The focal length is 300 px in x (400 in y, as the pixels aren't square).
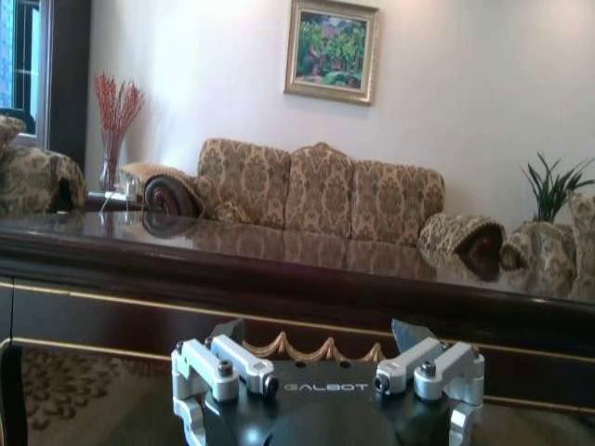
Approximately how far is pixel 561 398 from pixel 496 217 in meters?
2.358

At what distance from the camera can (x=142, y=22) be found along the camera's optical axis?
2756mm

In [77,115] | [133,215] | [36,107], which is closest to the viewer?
[133,215]

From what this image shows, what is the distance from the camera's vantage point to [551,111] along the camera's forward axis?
2787mm

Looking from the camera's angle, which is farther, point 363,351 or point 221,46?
point 221,46

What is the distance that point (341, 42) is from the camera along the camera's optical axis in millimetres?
2743

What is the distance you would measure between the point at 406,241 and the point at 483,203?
98.5 cm

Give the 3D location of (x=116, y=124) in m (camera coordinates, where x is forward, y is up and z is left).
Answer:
(2.621, 0.676, 1.613)

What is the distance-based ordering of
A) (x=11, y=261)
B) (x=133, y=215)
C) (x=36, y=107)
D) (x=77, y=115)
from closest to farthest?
(x=11, y=261) < (x=133, y=215) < (x=36, y=107) < (x=77, y=115)

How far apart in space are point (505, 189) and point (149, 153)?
3308mm

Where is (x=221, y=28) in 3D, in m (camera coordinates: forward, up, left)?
(2.762, 1.369, 0.731)

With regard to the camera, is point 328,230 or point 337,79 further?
point 337,79

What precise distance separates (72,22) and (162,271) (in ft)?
9.178

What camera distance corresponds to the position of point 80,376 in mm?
1190

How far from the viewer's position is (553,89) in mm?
2784

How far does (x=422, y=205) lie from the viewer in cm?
245.2

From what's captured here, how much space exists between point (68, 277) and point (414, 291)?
800 mm

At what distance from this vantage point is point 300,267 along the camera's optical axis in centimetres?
68.4

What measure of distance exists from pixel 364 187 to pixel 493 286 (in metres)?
1.767

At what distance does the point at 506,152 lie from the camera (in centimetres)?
278.9

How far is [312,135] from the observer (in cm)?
278.6

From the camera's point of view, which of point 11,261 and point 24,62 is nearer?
point 11,261

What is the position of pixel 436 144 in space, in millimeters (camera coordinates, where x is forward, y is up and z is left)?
(2784, 573, -1245)
